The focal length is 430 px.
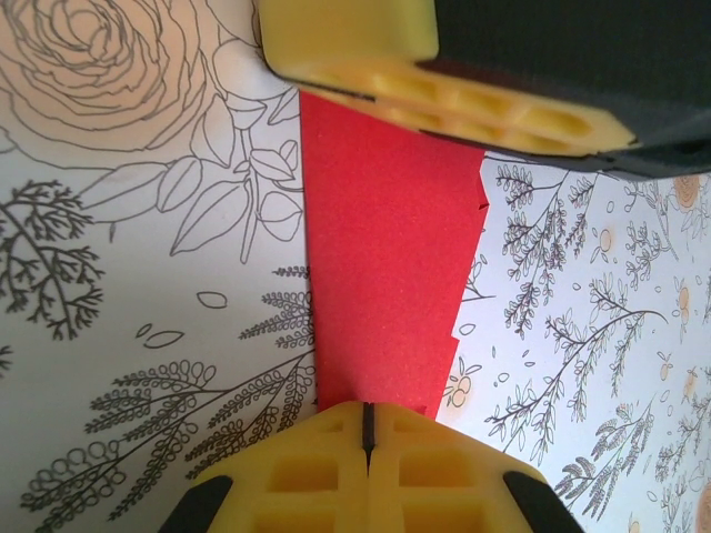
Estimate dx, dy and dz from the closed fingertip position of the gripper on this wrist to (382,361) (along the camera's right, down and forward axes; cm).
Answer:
(0.4, -1.3, 0.6)

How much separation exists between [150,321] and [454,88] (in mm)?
60

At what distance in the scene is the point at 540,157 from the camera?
89 mm

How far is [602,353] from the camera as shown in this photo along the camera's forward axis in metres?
0.169

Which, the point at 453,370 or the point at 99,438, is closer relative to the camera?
the point at 99,438

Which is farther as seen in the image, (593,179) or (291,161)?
(593,179)

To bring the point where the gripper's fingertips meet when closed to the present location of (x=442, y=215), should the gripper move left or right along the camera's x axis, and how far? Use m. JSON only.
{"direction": "right", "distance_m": 0.019}

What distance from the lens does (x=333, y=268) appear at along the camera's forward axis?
0.300ft

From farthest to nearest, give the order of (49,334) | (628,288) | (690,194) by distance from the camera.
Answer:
(690,194) > (628,288) > (49,334)

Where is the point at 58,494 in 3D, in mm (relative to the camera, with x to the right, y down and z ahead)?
(-45, 34, 64)

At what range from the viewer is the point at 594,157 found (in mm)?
75

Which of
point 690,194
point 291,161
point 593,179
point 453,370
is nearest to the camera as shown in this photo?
point 291,161

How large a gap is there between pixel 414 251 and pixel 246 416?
0.173 ft

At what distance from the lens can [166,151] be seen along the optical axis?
0.072 metres

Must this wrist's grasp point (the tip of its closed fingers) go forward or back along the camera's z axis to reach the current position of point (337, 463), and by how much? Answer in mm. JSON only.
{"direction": "back", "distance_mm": 25}

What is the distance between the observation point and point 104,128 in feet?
0.218

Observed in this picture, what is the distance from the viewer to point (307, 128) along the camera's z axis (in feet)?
0.286

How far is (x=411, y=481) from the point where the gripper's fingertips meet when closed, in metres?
0.023

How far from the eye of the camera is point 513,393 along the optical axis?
0.438 ft

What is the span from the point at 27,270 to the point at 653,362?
9.29 inches

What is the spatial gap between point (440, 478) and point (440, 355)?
43 mm

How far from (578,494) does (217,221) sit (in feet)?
0.539

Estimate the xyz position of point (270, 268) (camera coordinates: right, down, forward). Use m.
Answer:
(-0.017, 0.000, 0.084)

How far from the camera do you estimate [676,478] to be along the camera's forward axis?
0.727 ft

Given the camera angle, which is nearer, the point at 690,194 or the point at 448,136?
the point at 448,136

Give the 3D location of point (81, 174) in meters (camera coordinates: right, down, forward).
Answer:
(-0.042, -0.014, 0.065)

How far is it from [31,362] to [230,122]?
0.050m
